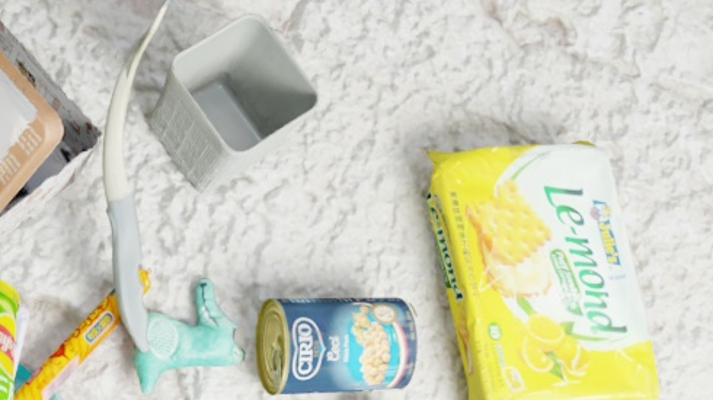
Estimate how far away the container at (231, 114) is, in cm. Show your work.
Edge pixels: (160, 144), (291, 53)
Physical span ≈ 12.4 cm
Span in the image = sqrt((291 - 160)^2 + (144 - 53)^2) = 160 px
Focal length ≈ 1340 px
Depth = focal length * physical span / span in the image = 1340 * 12.4 / 160 = 103.8 cm
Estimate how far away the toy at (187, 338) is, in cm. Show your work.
Edge pixels: (134, 359), (235, 325)
Physical span ≈ 8.3 cm
Span in the image = sqrt((235 - 134)^2 + (359 - 325)^2) = 107 px
Depth = focal length * physical span / span in the image = 1340 * 8.3 / 107 = 103.9 cm
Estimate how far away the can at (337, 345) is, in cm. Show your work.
Edge pixels: (256, 346), (416, 345)
Physical span ≈ 12.4 cm
Span in the image = sqrt((416 - 256)^2 + (346 - 345)^2) = 160 px
Depth = focal length * physical span / span in the image = 1340 * 12.4 / 160 = 103.8 cm
